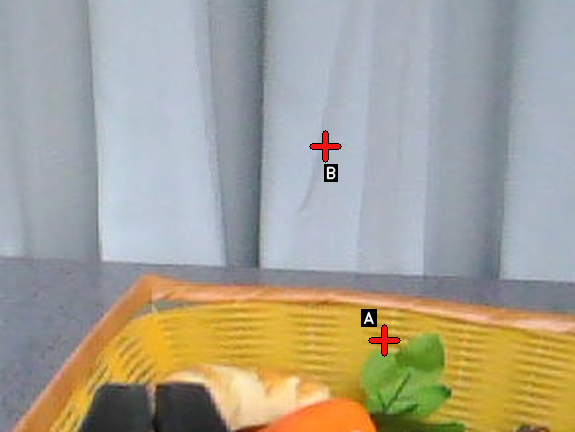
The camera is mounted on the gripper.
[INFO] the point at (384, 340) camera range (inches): 22
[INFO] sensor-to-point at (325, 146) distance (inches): 29
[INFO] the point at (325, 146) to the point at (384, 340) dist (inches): 9
